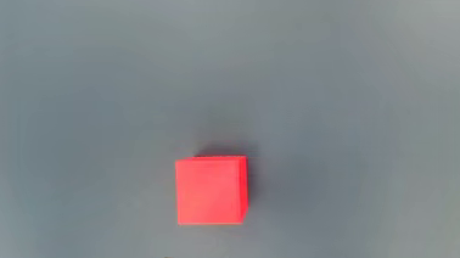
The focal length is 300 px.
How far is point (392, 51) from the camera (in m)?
0.173
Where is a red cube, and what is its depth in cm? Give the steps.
Position in the image: (211, 191)
Opposite edges: (212, 156), (212, 224)
Apparent span = 224 - 156 = 68 px
Real span ≈ 3.6 cm
Depth = focal length × real span / apparent span = 300 × 3.6 / 68 = 15.9 cm
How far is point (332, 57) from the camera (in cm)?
17.5
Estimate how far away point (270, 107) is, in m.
0.179
